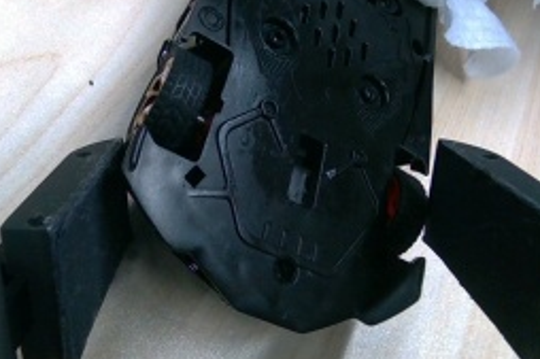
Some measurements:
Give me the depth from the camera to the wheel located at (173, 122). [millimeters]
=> 80
